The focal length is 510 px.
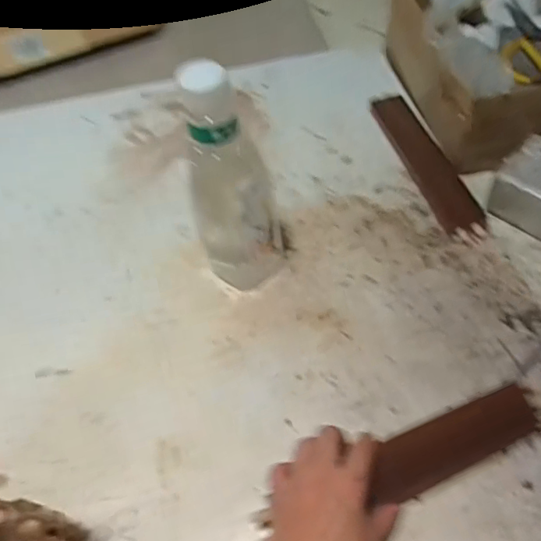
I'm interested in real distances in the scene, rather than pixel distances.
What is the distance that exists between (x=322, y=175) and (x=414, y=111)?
16.6 centimetres

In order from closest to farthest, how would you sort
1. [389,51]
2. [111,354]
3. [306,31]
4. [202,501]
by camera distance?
1. [202,501]
2. [111,354]
3. [389,51]
4. [306,31]

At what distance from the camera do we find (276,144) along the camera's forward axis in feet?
2.431

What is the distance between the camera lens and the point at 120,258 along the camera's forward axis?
2.091ft

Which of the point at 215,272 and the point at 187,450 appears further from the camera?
the point at 215,272

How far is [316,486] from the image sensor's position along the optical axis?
14.52 inches

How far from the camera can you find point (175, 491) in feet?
1.498

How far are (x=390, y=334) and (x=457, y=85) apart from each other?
309mm

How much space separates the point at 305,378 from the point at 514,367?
0.215 meters

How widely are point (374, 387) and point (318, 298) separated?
0.123m

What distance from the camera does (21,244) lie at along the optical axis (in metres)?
0.669

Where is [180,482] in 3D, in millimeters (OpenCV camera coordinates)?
(-81, 194, 461)

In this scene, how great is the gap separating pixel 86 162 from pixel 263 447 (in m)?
0.479

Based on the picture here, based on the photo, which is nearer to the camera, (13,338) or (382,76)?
(13,338)

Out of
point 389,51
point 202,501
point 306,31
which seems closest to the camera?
point 202,501

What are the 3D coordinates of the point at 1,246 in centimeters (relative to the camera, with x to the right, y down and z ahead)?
(-33.1, -2.7, 67.0)

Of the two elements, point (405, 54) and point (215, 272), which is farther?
point (405, 54)

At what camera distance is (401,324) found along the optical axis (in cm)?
53.4

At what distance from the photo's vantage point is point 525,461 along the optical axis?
0.434 m

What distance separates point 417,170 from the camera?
2.137 feet

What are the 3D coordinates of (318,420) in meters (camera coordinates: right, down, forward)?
(0.046, 0.145, 0.477)

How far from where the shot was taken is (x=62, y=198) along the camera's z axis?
0.703m

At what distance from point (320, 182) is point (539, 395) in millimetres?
378
